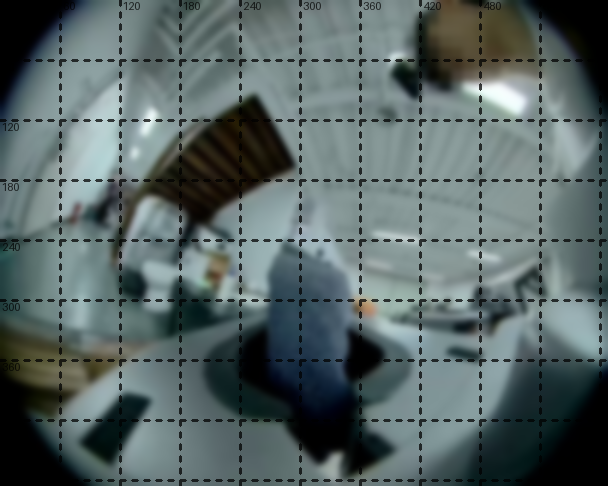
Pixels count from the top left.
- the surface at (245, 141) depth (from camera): 1.60 m
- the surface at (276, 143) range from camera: 1.78 m
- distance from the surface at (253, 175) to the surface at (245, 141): 0.58 m
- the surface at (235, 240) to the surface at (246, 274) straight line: 0.64 m
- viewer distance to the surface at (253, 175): 2.11 m
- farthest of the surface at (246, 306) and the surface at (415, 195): The surface at (415, 195)
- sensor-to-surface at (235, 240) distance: 2.16 m
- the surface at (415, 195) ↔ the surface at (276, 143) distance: 2.34 m
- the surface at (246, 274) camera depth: 1.89 m
